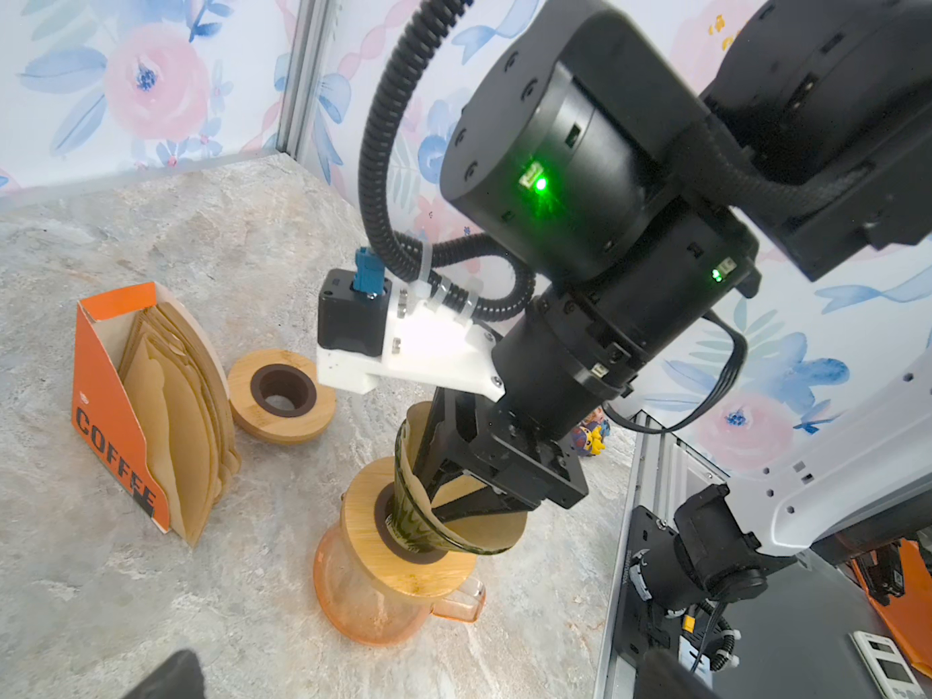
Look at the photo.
So is the orange jug at (370, 607) left of the fingers, or right of them?
Answer: left
For the green dripper at (413, 513), what's the left/right correction for the gripper (inches)?
Answer: left 0.2
would 10 inches of forward travel leave the gripper short of the brown paper filter at (478, 523)
Reply YES or NO.
Answer: NO
